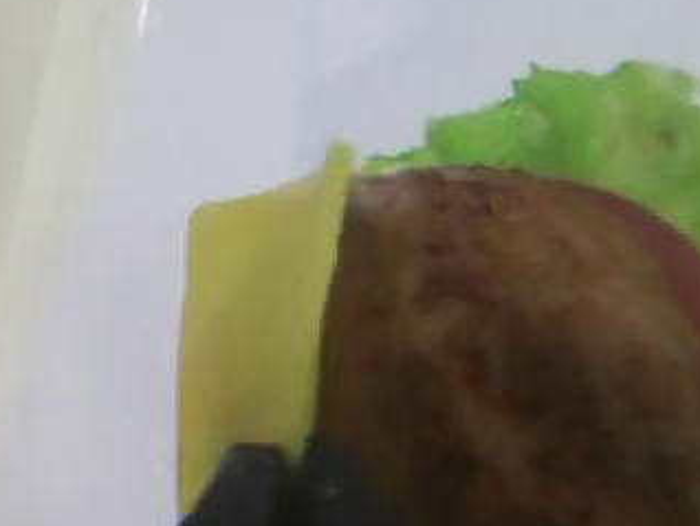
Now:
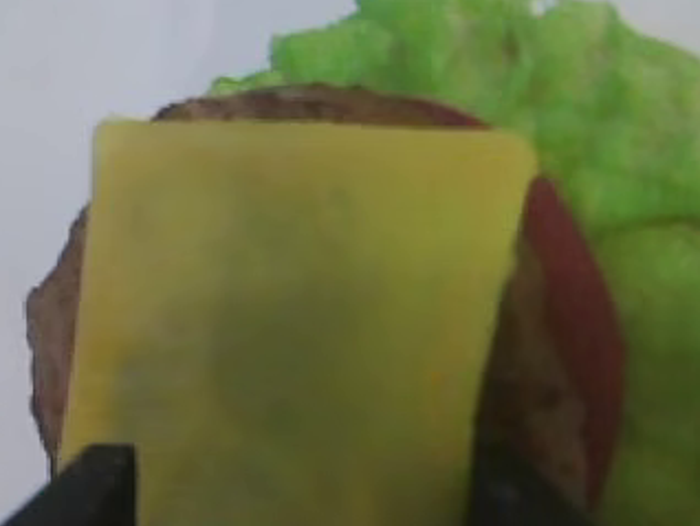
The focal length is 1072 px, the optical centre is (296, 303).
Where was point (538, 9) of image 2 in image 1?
[699, 102]
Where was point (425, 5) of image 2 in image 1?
[585, 94]
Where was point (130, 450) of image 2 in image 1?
on the gripper
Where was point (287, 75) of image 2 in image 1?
[441, 155]
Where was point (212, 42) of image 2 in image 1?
[358, 120]
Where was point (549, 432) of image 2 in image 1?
out of view
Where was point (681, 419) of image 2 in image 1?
out of view
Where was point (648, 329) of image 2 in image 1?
out of view
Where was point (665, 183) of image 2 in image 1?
out of view
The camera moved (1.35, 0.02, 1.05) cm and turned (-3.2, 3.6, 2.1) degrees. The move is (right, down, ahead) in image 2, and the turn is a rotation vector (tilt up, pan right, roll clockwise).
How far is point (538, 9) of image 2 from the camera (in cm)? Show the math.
Match in image 1: (699, 102)
Lens distortion: small
With the camera's turn undone = (699, 102) rotated by (3.2, -3.6, -2.1) degrees = (620, 31)
Parallax in x = 620 − 538 = 82 px
Pixels from centre = 620 − 296 = 324 px
Depth = (focal length × move right − pixels from centre × move ahead) / parallax = (1072 × 1.35 − 324 × 1.05) / 82 = (1447.2 − 340.2) / 82 = 1107 / 82 = 13.5 cm
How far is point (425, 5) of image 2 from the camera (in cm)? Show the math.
Match in image 1: (585, 94)
Lens distortion: small
With the camera's turn undone = (585, 94) rotated by (3.2, -3.6, -2.1) degrees = (508, 25)
Parallax in x = 508 − 425 = 83 px
Pixels from centre = 508 − 296 = 212 px
Depth = (focal length × move right − pixels from centre × move ahead) / parallax = (1072 × 1.35 − 212 × 1.05) / 83 = (1447.2 − 222.6) / 83 = 1224.6 / 83 = 14.8 cm
